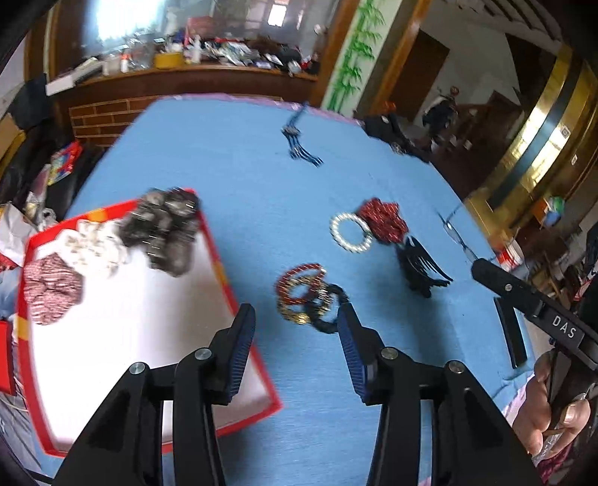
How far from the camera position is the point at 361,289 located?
28.1 centimetres

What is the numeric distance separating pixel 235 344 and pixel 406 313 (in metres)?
0.262

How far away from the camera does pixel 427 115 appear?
2.303 meters

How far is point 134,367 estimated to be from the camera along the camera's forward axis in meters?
0.060

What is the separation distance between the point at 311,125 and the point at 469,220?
0.512 meters

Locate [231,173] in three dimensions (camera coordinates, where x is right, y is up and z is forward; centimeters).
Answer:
(-10.9, 11.2, 35.1)

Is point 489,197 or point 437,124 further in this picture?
point 437,124

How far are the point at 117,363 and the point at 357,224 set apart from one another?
0.365 metres

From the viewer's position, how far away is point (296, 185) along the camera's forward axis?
0.375 metres

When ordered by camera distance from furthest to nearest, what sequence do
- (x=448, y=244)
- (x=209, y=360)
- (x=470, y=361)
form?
(x=448, y=244) → (x=470, y=361) → (x=209, y=360)

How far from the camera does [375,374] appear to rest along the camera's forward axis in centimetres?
6.8

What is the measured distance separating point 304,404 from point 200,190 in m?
0.305

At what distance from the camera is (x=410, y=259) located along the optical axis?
0.309 m

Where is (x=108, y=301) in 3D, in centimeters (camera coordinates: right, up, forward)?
(-19.6, -5.8, 17.2)

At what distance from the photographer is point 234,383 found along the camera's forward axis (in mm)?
70

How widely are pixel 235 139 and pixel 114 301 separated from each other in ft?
1.208

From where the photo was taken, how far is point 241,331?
9.3cm

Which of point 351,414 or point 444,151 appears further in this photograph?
point 444,151

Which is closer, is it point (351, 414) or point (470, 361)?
point (351, 414)

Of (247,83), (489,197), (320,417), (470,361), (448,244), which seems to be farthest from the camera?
(489,197)

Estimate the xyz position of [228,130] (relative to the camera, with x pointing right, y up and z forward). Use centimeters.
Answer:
(-15.1, 24.2, 43.7)

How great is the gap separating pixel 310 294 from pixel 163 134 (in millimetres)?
428

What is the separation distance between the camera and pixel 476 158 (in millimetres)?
2303
